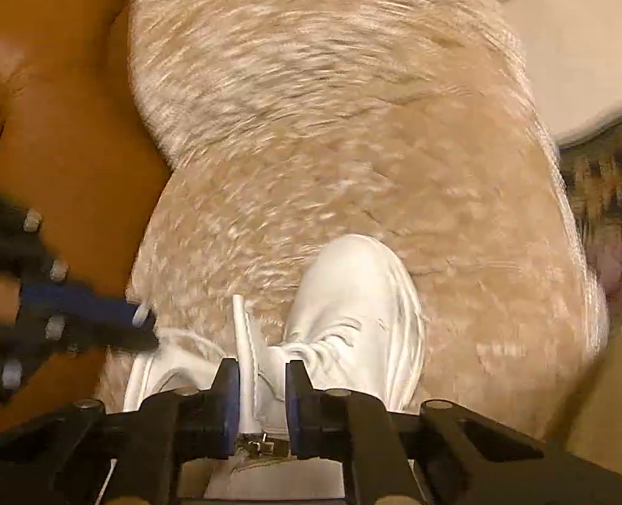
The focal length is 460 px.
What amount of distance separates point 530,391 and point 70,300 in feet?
1.152

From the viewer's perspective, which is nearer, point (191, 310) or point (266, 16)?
point (191, 310)

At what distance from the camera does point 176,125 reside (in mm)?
794

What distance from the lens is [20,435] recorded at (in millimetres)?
68

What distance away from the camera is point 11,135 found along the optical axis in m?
0.672

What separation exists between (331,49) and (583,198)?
551 mm

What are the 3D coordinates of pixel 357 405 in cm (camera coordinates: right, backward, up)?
(1.0, -9.6, -3.3)

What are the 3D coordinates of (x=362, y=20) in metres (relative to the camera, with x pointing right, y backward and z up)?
(0.084, -0.646, 0.359)

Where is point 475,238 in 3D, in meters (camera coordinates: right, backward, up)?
(0.164, -0.440, 0.015)

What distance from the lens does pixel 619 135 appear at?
80.9 cm

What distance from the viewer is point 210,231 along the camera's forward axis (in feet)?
2.113

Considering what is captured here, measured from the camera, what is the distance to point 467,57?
1.959 feet

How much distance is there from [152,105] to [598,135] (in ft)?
3.009

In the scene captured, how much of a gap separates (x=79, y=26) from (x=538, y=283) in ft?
3.291

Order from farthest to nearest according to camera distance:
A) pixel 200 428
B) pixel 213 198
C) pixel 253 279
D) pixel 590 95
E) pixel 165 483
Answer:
pixel 590 95, pixel 213 198, pixel 253 279, pixel 200 428, pixel 165 483

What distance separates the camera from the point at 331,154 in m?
0.605

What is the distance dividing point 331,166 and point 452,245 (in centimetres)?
21.4

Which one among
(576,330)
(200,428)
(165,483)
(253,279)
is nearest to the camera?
(165,483)

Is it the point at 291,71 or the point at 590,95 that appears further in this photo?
the point at 590,95

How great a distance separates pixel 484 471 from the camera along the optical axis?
0.222 ft

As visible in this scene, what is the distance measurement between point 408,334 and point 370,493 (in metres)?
0.328

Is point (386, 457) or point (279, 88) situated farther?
point (279, 88)

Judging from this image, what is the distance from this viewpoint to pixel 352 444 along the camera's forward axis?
3.13 inches
